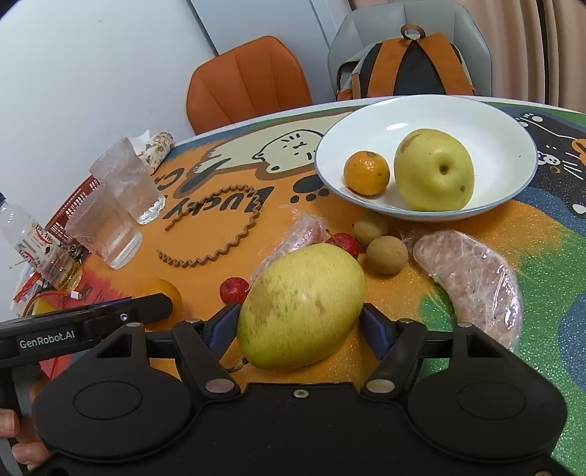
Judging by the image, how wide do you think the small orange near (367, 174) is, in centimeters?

3.8 centimeters

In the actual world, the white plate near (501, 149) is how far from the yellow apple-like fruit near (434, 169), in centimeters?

12.6 centimeters

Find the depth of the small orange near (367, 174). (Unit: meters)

0.208 meters

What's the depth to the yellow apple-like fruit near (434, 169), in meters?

0.149 meters

